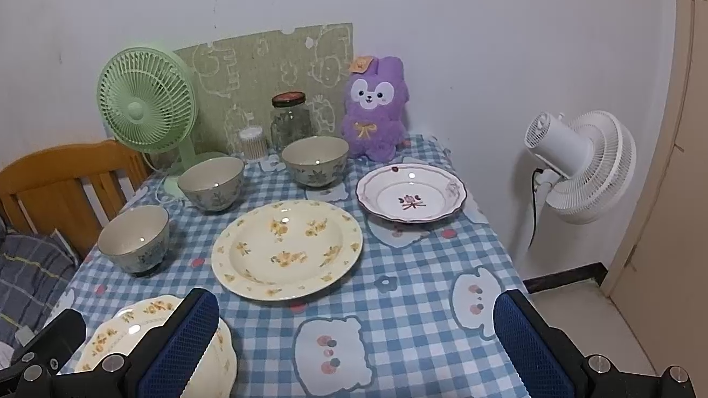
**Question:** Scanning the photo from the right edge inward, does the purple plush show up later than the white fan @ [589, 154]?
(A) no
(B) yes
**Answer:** (B)

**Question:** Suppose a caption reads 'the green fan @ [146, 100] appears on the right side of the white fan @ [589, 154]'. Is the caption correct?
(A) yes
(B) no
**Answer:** (B)

